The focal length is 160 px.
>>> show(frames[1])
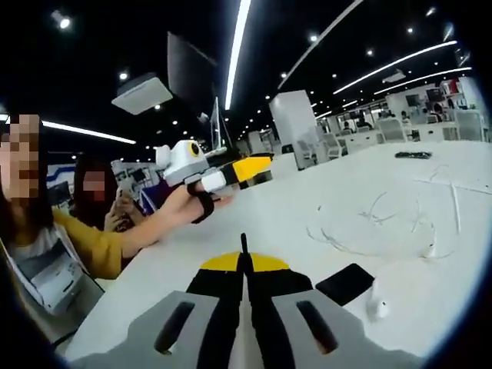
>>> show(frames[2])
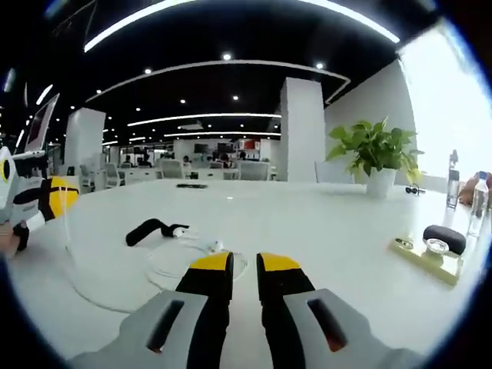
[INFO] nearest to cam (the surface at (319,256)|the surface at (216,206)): The surface at (319,256)
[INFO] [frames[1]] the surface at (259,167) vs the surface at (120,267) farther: The surface at (120,267)
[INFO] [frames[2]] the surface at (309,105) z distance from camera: 2.64 m
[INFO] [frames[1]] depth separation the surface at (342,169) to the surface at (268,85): 3.54 m
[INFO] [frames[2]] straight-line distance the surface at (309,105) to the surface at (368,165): 2.63 m
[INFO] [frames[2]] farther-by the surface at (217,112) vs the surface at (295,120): 1.90 m
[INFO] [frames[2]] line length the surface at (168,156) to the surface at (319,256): 5.41 m
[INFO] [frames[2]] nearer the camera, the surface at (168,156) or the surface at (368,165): The surface at (368,165)
